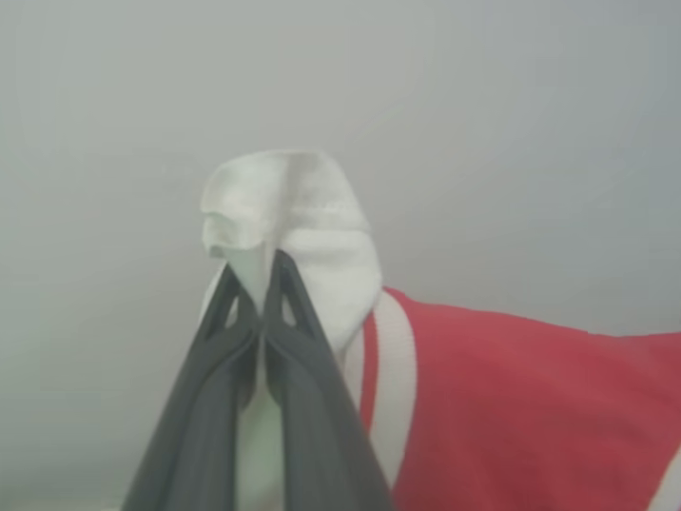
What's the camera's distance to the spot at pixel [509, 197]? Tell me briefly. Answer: Close to 53 cm.
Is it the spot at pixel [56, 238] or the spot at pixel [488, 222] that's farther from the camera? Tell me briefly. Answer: Probably the spot at pixel [488, 222].
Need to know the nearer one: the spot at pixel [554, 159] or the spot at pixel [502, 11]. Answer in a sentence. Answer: The spot at pixel [502, 11] is closer to the camera.
